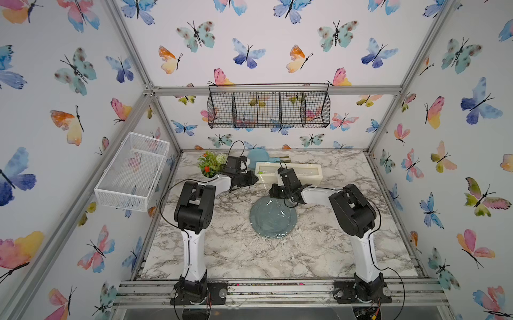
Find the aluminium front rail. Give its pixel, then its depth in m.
(124, 293), 0.765 m
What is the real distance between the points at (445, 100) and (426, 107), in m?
0.08
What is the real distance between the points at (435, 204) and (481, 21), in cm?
68.9
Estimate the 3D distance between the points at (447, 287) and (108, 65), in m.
1.49
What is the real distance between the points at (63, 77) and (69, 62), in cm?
5.4
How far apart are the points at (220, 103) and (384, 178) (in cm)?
98.0
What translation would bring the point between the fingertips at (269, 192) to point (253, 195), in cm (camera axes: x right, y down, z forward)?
-8.2, 1.7, 0.7
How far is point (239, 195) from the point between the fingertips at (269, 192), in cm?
15.3
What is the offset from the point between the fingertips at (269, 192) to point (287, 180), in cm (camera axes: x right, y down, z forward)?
7.3, -7.1, -18.4
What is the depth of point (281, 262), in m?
0.83
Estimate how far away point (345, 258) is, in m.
0.84
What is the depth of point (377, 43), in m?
0.82
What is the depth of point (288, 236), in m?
0.89
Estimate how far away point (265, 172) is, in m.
1.03
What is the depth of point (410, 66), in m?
0.88
